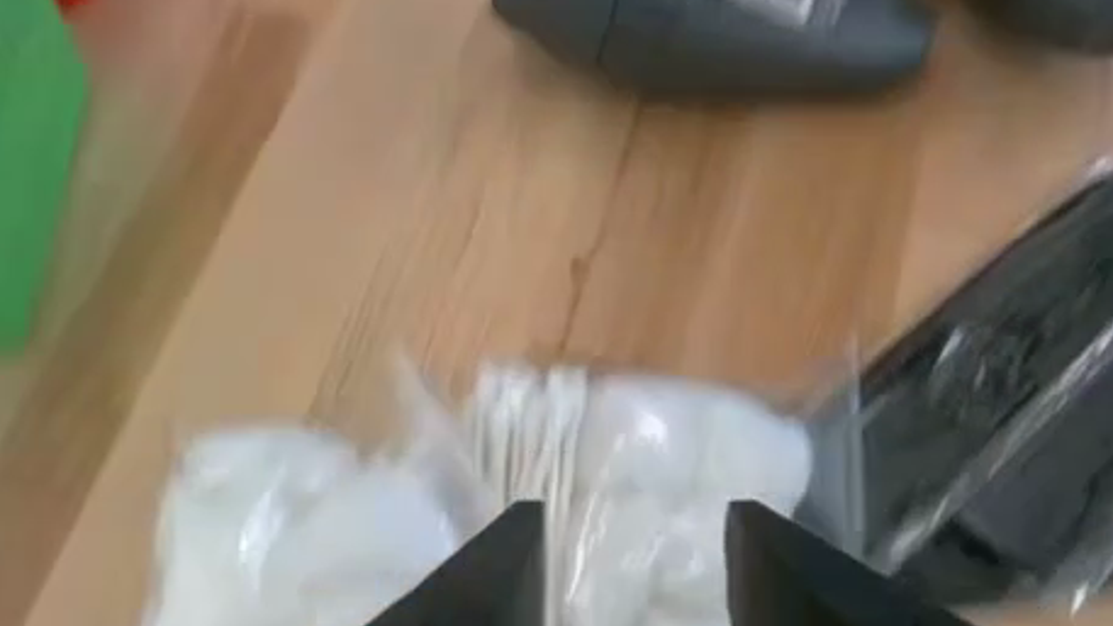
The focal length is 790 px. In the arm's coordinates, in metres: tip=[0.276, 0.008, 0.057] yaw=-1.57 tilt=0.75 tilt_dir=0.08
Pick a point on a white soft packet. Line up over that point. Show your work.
White soft packet: at (624, 561)
Spot straight below the gripper: (645, 586)
Offset right in the picture ≈ -0.004 m
Offset up in the picture ≈ 0.005 m
Picture right, in the arm's axes = (cos(yaw), sin(yaw)) = (cos(-1.57), sin(-1.57)) = (0.001, -1.000)
Picture up, in the arm's axes = (-sin(yaw), cos(yaw)) = (1.000, 0.001)
Move = offset right × picture right + offset up × picture up = -0.004 × (0.001, -1.000) + 0.005 × (1.000, 0.001) = (0.005, 0.004) m
Goal = tip + move = (0.276, 0.008) + (0.005, 0.004) = (0.281, 0.012) m
Length of the move = √(0.005² + 0.004²) = 0.006 m
Lined up before moving (within 0.02 m)? 0.006 < 0.02, so yes
